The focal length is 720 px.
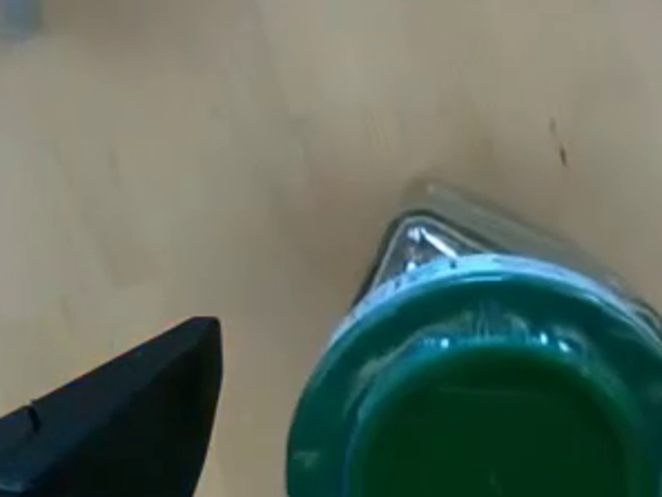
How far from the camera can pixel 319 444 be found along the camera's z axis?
0.08m

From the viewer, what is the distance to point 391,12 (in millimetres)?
171

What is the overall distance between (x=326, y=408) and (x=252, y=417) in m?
0.12

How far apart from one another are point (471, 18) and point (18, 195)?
12.3 cm

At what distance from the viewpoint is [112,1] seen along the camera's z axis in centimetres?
17.9

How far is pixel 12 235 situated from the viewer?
192 millimetres

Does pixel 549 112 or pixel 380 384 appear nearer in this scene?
pixel 380 384

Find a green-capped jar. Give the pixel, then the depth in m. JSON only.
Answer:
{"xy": [495, 453], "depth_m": 0.074}

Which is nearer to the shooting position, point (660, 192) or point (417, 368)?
point (417, 368)

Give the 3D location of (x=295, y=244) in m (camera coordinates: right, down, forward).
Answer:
(-0.009, -0.001, 0.183)

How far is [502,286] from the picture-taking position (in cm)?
7.5

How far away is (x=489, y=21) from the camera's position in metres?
0.17

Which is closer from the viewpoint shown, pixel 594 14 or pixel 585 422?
pixel 585 422

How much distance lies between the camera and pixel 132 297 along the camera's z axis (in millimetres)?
191

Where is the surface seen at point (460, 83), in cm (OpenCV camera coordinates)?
(3.1, -4.0, 17.2)

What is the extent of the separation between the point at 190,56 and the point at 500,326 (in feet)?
0.43

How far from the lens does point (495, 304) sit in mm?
75

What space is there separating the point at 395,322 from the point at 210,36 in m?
0.12
